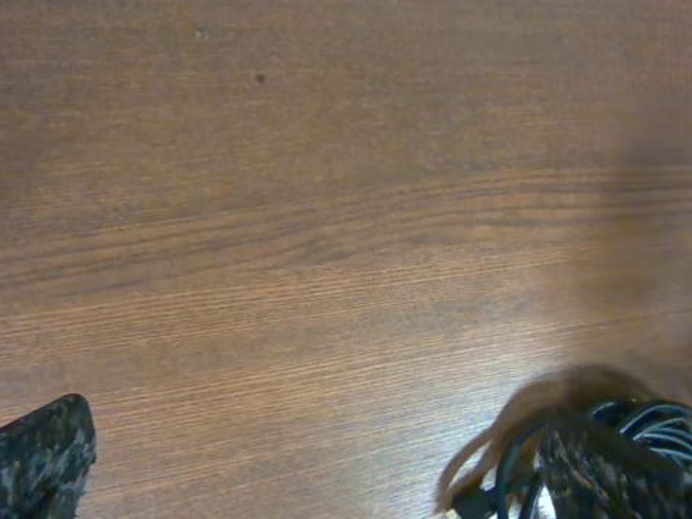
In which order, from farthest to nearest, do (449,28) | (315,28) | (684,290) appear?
(684,290)
(449,28)
(315,28)

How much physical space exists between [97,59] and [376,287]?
0.660 ft

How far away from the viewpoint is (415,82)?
0.302 m

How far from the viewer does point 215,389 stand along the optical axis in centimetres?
24.3

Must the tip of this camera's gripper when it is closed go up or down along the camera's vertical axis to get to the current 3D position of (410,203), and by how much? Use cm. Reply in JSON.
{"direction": "up", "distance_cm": 6.8}

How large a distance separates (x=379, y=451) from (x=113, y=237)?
186 millimetres

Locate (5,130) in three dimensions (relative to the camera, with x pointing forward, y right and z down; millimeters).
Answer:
(233, -176, -67)

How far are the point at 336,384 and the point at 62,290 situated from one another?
15.1 cm

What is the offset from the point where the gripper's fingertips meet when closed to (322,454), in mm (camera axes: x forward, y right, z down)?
(158, -8, 72)

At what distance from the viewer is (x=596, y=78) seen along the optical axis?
1.122 ft

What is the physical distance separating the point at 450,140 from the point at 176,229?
0.177 metres

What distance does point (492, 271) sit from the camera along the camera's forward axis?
29.7 cm

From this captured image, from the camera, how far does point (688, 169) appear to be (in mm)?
353

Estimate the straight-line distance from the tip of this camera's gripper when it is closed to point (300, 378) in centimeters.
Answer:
16.5

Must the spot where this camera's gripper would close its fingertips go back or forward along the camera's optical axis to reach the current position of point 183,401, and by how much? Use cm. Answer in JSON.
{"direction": "forward", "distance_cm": 14.3}

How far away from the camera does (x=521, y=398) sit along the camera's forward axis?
0.290m

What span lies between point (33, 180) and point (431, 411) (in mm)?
250

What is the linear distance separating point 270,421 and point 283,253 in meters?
0.092

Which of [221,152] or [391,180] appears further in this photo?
[391,180]

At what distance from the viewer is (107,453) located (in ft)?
0.738

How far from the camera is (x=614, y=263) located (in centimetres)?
32.3

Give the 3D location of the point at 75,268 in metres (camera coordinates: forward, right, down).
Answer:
(0.233, -0.138, 0.005)

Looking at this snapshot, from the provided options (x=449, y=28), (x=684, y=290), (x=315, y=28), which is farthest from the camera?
(x=684, y=290)

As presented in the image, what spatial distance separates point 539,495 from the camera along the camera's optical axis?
0.901 feet

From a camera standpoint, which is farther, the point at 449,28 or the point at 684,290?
the point at 684,290

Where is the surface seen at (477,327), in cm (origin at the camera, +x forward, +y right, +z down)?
(28.9, 8.0, 4.2)
